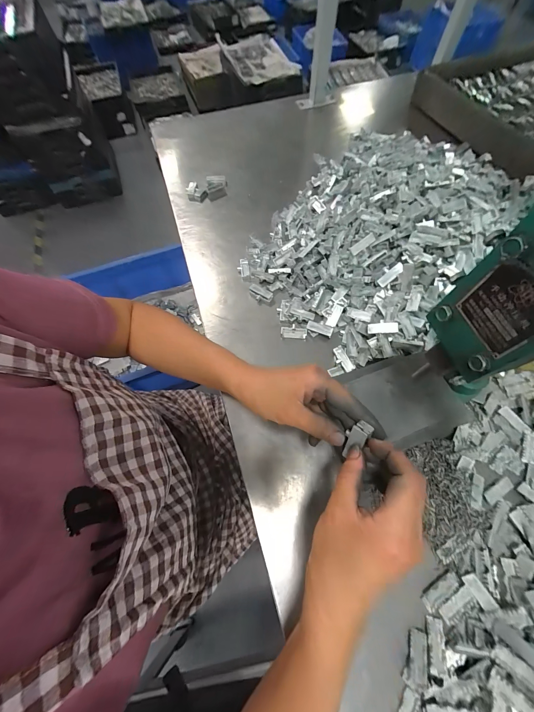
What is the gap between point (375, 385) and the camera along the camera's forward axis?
0.278 meters

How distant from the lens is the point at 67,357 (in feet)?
0.721

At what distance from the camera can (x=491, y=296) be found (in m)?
0.142

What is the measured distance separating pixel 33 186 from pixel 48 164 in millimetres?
189

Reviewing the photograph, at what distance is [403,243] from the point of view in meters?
0.358

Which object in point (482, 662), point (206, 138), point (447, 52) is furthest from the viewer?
point (447, 52)

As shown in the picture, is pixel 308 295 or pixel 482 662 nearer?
pixel 482 662

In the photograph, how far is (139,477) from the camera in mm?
224

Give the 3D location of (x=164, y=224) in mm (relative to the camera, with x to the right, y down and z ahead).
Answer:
(-703, -896, 1788)

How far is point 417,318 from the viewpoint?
0.346 metres

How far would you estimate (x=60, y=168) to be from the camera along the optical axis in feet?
4.520

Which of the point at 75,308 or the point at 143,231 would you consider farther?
the point at 143,231

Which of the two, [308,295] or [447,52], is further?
[447,52]

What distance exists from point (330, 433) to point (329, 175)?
1.606 ft

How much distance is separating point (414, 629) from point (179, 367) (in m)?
0.341

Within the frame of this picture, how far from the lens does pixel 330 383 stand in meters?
0.221

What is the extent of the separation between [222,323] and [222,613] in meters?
0.952

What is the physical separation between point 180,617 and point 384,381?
0.409m

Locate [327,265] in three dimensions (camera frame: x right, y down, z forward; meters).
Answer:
(0.090, -0.135, 0.392)

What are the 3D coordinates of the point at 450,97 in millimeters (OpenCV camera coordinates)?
(376, -531, 537)

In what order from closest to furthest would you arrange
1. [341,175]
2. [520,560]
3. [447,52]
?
[520,560], [341,175], [447,52]

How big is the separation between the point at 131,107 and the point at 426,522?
254.3 centimetres

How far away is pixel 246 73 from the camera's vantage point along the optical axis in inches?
58.32
